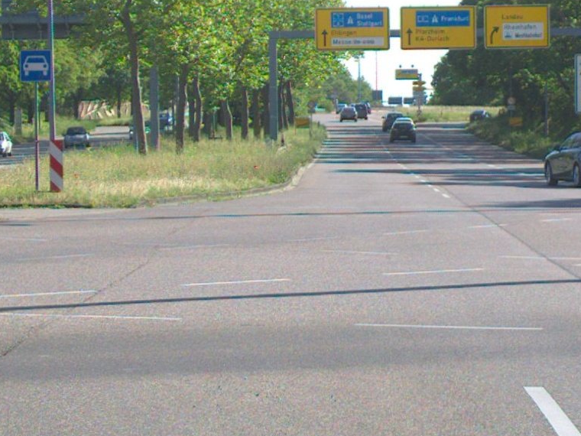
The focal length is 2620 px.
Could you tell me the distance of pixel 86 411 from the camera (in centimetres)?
1424

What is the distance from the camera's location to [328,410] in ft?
47.2

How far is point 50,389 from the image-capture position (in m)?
15.5

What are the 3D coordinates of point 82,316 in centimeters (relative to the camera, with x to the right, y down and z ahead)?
(-168, 79, 2125)

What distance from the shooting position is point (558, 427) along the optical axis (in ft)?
44.6

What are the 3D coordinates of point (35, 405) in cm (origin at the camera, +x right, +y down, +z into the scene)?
(-142, 104, 1467)

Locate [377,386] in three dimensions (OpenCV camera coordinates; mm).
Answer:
(518, 1000, 15684)

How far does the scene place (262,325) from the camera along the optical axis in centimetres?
2035

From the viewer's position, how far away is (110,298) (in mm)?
23473

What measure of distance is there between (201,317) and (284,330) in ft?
5.06

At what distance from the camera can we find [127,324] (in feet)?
67.0

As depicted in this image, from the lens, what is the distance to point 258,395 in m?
15.2

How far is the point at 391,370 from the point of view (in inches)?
661
